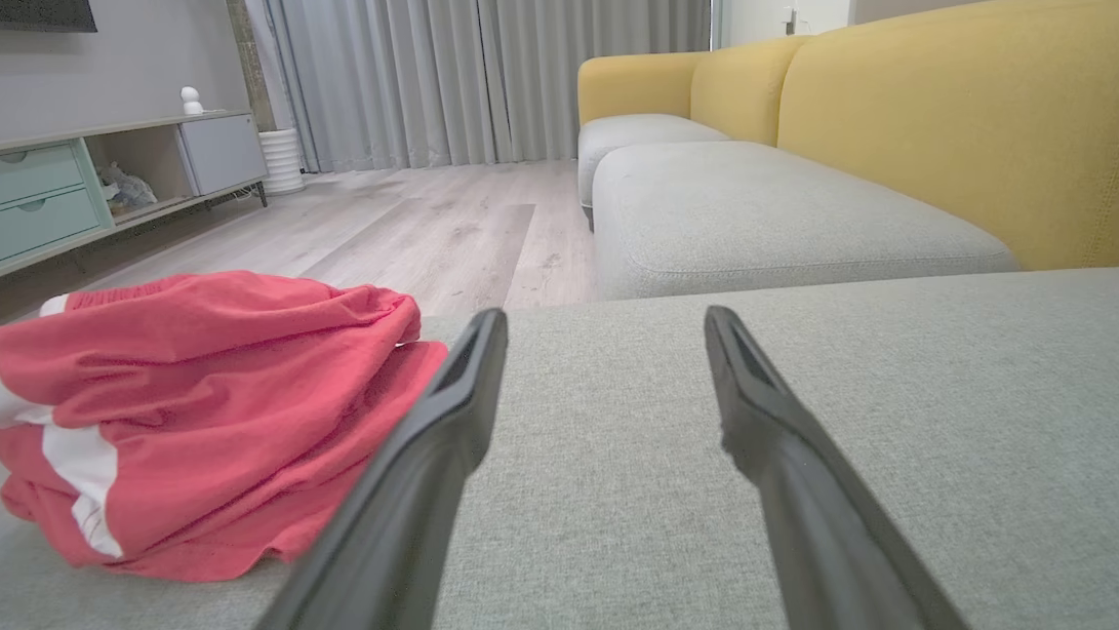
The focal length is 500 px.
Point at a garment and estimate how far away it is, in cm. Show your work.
Location: (193, 404)
Endpoints: (174, 579), (209, 274)
Span in pixels = √((209 − 174)² + (579 − 274)²) = 307 px
True span ≈ 14.0 cm
Distance from the camera = focal length × true span / span in pixels = 500 × 14.0 / 307 = 22.8 cm
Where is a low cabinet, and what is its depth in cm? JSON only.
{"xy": [50, 190], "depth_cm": 150.6}
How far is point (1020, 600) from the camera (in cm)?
18.4
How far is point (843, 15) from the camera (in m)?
1.745
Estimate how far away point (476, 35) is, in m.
3.358
